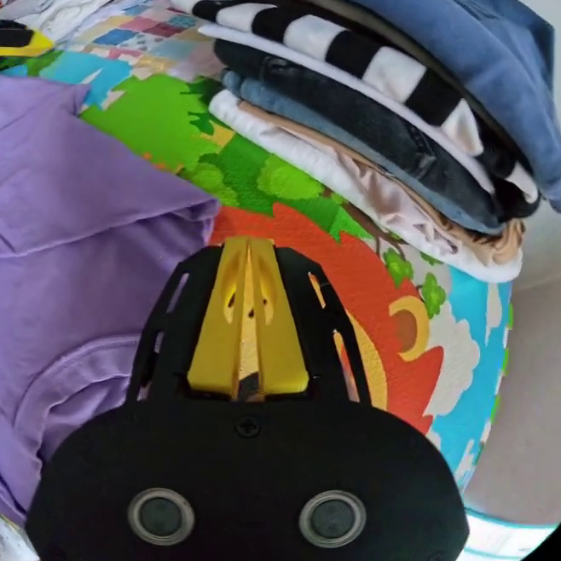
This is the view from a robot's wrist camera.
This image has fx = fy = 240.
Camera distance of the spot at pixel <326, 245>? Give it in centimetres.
About 30.5 centimetres.
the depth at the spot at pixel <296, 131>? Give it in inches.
About 11.0 inches.
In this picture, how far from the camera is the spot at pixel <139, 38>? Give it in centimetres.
About 29.9 centimetres.
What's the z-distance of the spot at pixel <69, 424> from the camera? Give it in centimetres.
About 15.9 centimetres.
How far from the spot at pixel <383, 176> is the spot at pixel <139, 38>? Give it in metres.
About 0.609 metres.
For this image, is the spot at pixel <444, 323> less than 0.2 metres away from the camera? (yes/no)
No.
